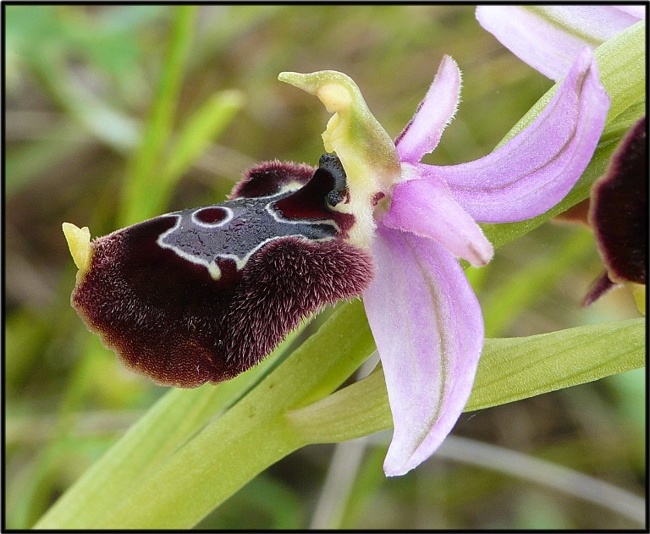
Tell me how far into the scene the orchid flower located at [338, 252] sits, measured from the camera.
2.9 inches
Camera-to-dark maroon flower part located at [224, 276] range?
2.8 inches
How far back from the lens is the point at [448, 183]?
2.9 inches
